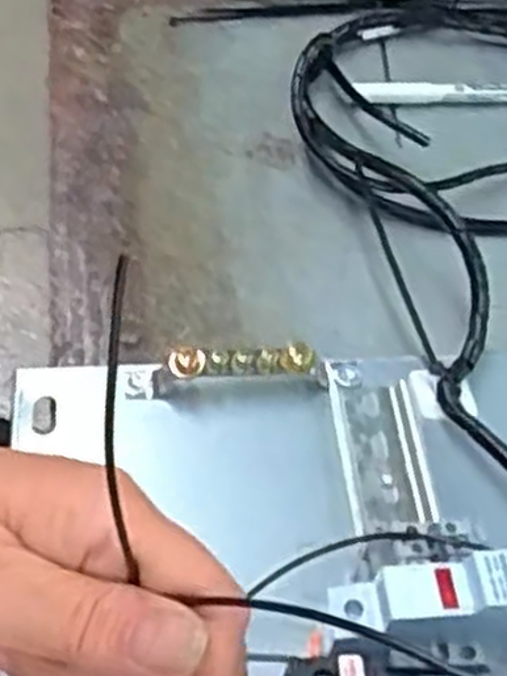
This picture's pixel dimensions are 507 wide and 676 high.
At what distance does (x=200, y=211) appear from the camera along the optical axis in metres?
0.511

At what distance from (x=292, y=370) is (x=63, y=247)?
0.140 metres

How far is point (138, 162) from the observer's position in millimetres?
527

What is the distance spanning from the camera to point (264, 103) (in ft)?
1.822

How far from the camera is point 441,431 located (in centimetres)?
42.8

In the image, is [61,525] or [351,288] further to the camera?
[351,288]

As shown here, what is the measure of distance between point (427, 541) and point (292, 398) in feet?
0.358

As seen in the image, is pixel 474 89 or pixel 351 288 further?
pixel 474 89

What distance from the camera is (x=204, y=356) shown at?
420 millimetres

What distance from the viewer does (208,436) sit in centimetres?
42.3

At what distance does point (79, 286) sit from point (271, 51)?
0.209 metres

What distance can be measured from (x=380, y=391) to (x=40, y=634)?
0.742ft

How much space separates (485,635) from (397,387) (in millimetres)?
125

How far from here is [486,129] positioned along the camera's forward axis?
1.814ft

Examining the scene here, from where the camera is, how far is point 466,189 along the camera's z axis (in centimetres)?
51.1

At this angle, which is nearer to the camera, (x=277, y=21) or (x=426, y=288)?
(x=426, y=288)

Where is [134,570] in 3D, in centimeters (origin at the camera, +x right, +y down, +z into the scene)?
(-3.1, 5.9, 25.6)

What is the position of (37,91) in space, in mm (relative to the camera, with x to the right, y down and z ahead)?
(-318, -363, 1392)

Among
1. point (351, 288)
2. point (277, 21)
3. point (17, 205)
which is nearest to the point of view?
point (351, 288)

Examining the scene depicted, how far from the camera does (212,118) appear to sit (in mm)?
550

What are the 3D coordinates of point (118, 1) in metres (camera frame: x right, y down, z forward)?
(-0.086, -0.215, 0.604)

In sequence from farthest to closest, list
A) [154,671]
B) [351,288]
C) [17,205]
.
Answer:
[17,205], [351,288], [154,671]

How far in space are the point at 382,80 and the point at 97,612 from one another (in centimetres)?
39.9
